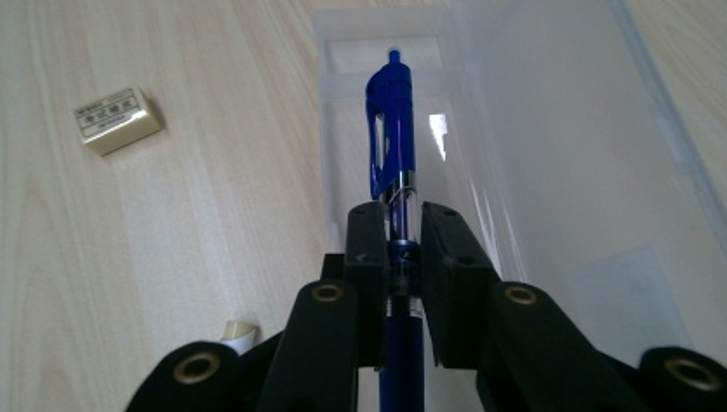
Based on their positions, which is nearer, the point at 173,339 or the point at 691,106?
the point at 173,339

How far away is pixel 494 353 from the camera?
0.220ft

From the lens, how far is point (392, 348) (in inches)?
3.28

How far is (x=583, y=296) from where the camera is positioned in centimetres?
12.3

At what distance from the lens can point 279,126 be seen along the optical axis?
19.1 centimetres

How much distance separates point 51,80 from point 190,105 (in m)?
0.077

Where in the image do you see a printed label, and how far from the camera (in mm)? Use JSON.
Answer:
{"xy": [117, 120], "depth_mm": 176}

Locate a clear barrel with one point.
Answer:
(402, 218)

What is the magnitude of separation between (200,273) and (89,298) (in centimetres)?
4.6

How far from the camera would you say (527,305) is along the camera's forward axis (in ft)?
0.212

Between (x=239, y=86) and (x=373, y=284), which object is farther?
(x=239, y=86)

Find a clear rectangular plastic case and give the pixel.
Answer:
(552, 171)

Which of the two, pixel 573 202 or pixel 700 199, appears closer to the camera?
pixel 700 199

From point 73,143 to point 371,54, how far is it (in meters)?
0.159

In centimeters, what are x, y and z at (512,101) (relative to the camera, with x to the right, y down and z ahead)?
(6.2, -4.4, 15.8)

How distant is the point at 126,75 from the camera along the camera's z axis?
0.659 feet

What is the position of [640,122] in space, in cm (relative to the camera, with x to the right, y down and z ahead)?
(7.4, -2.2, 10.1)

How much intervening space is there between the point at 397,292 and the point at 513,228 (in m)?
0.102

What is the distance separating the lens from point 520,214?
162 mm

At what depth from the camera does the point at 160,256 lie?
0.543ft
